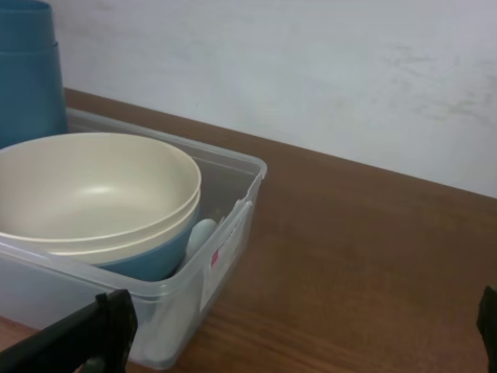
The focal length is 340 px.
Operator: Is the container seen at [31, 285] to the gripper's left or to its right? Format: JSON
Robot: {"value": "left"}
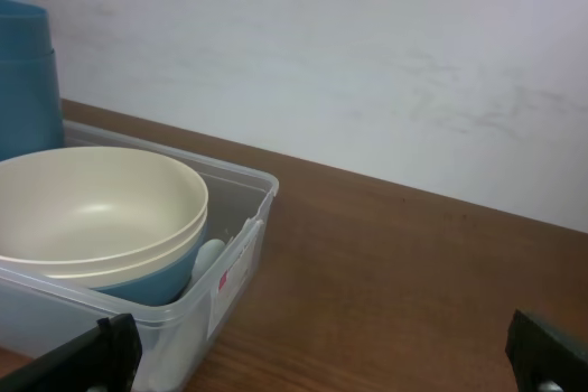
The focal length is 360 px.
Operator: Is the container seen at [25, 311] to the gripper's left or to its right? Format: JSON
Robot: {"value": "left"}
